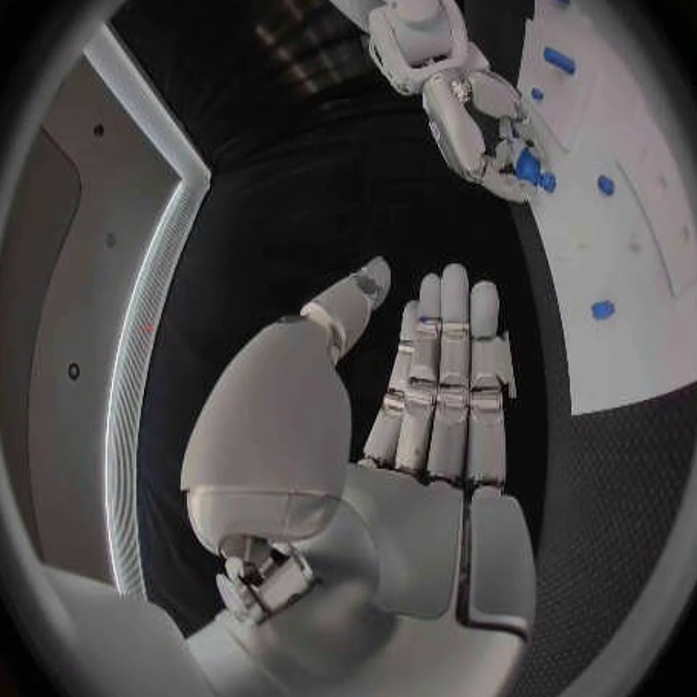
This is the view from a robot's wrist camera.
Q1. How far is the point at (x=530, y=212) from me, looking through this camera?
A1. 9.1 in

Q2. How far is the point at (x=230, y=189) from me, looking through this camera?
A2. 46.1 in

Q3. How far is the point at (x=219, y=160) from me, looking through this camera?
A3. 47.7 in

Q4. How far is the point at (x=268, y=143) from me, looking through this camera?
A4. 44.9 in

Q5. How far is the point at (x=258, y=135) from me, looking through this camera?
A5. 42.9 in

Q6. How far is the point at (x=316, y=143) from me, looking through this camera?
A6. 40.3 in

